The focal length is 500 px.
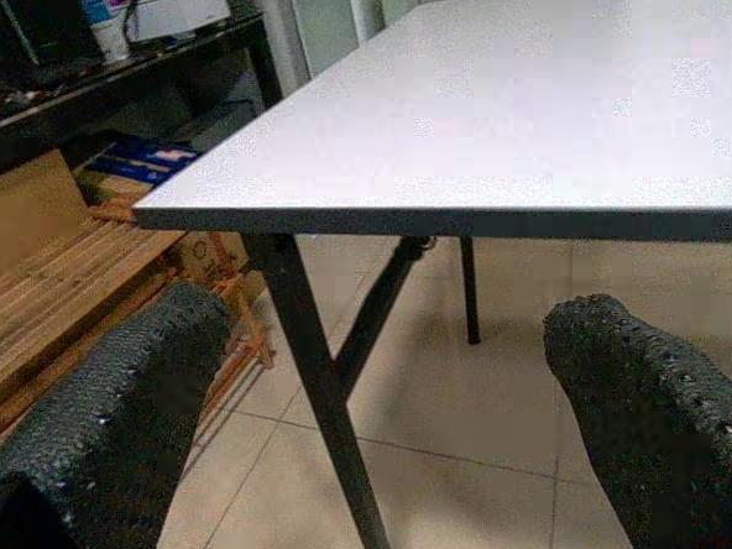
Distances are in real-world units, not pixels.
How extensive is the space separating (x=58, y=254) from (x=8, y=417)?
0.315m

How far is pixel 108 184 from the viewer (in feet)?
3.805

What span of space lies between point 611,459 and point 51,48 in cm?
125.1

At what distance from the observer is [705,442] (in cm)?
6.2

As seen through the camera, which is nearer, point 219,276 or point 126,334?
point 126,334

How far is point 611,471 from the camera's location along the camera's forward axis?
8.5 cm

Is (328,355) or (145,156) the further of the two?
(145,156)

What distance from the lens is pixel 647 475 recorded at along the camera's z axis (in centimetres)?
7.5

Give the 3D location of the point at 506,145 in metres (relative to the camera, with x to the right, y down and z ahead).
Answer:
(0.096, -0.089, 0.344)

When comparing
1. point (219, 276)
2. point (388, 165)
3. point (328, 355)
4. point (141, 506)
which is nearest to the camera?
point (141, 506)

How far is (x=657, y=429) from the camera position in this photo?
0.234 ft

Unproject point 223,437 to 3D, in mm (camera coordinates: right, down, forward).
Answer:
(-318, 361, 1099)

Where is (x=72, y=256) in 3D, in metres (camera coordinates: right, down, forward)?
(-0.562, -0.034, 0.936)

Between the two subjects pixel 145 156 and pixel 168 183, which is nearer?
pixel 168 183

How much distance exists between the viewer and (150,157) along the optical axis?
1.239 metres

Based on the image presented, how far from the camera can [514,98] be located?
1.373 feet

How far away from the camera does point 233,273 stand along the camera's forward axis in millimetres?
1066

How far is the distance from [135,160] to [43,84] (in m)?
0.269

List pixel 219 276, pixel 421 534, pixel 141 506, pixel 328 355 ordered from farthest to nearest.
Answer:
pixel 219 276, pixel 421 534, pixel 328 355, pixel 141 506

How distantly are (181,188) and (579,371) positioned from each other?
1.277ft

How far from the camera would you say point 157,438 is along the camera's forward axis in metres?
0.071

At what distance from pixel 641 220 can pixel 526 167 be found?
0.268ft

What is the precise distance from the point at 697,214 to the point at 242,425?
1.047 metres
